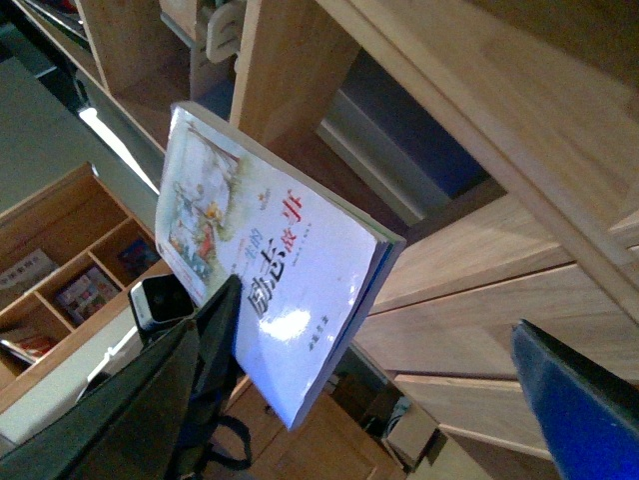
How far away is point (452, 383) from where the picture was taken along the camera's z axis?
621 millimetres

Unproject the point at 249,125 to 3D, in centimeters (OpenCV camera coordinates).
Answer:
(-9.6, -16.1, 54.0)

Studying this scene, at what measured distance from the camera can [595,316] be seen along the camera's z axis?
32.8cm

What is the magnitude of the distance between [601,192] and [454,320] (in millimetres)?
246

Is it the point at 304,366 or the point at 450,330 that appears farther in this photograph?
the point at 450,330

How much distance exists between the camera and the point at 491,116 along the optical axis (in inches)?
10.62

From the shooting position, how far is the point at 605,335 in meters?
0.334

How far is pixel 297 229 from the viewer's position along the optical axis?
21.6cm

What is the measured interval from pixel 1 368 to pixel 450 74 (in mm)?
1851

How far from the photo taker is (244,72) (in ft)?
1.381

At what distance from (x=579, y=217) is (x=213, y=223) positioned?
254 mm

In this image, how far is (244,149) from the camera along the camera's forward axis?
0.774 ft

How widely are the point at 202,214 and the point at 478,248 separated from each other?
1.023ft

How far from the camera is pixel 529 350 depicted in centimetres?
9.3

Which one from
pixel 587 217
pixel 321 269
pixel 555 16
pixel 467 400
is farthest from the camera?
pixel 467 400

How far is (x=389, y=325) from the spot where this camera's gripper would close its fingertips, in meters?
0.552

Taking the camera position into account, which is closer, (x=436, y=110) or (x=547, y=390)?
(x=547, y=390)

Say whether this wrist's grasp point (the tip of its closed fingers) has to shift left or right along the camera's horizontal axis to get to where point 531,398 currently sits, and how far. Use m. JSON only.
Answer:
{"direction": "right", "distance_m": 0.042}

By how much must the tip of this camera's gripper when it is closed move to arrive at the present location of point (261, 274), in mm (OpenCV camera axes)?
(-43, -4, 140)

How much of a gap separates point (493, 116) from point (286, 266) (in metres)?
0.176

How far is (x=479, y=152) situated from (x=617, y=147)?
107 mm

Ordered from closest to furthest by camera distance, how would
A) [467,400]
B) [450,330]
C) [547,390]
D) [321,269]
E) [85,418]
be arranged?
[85,418], [547,390], [321,269], [450,330], [467,400]

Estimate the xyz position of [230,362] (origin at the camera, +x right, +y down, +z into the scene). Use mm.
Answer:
(-61, 80, 268)

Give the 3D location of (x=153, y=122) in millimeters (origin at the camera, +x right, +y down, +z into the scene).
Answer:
(-342, -250, 812)

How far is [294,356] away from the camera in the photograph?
22.4 centimetres

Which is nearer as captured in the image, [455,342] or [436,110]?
[436,110]

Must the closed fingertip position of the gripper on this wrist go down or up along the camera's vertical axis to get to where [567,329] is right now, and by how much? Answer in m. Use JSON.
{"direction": "down", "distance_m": 0.055}
